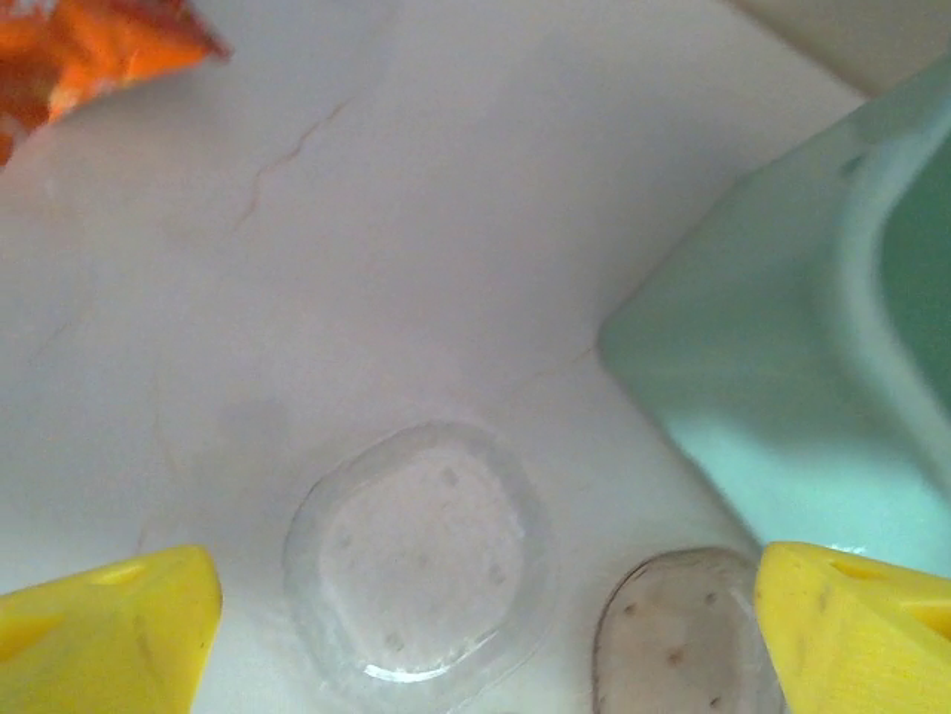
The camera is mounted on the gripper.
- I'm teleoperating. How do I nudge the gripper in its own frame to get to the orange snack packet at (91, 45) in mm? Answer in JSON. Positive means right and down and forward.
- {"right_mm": -158, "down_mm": -84, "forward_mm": 193}
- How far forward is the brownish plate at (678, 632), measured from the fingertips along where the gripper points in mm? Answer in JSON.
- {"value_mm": 189}
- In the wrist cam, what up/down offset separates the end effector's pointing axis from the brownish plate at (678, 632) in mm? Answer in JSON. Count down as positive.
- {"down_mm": 248}
